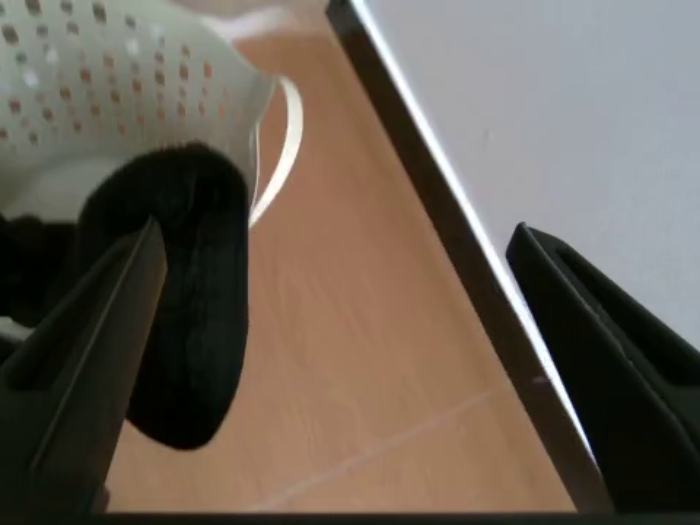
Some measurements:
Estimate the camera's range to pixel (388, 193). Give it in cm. around 81.7 cm
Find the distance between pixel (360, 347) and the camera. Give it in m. around 0.718 m
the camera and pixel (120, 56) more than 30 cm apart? yep
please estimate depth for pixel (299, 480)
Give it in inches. around 25.6 in
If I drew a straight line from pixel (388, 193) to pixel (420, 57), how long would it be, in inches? around 8.5 in
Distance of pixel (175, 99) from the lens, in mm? around 540 mm
